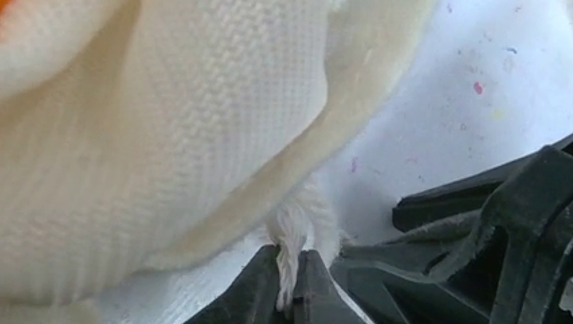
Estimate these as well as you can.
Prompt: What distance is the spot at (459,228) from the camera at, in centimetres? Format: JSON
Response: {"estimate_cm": 18.4}

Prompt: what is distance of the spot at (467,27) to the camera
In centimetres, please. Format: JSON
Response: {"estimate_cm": 24.2}

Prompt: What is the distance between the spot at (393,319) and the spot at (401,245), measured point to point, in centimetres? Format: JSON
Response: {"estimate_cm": 2.4}

